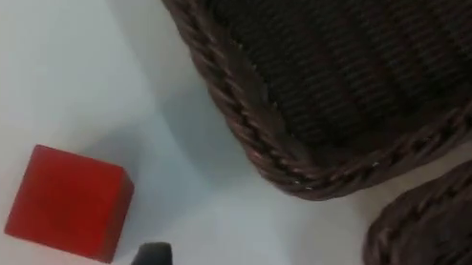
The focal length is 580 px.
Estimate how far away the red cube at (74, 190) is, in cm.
28.7
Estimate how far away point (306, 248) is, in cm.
33.4
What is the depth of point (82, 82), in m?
0.37
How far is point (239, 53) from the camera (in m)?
0.35
